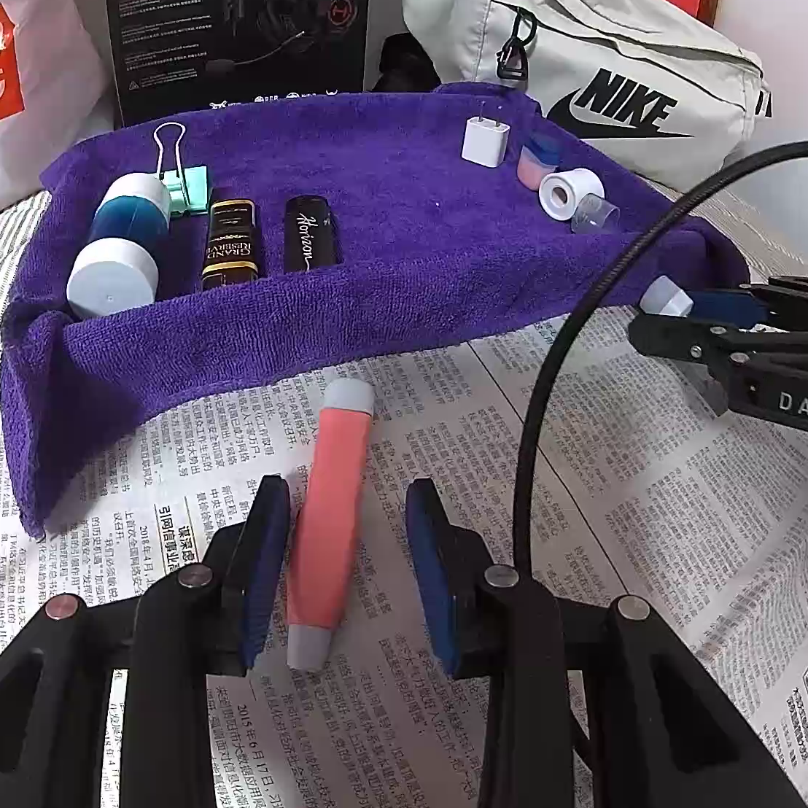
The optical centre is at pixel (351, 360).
Compute the position of the green binder clip relative to the camera in metres. Axis convention: x right, y down, z forward.

(-0.084, -0.103, 0.211)

How many metres is the white-and-blue cylinder from the camera along each axis? The axes are x right, y down, z forward; give signed x, y, z.

(-0.082, -0.049, 0.142)

Give the pink tube's coordinates in the camera frame, in metres, with axes x right, y down, z forward.

(-0.004, 0.032, 0.116)

Tell me the x, y and z of the white plug as seen from the camera, in metres, with x right, y down, z forward.

(0.093, -0.160, 0.260)

Relative to the camera, what is the 3D location of the tape roll? Give three values in metres along the axes x right, y down, z forward.

(0.128, -0.109, 0.224)

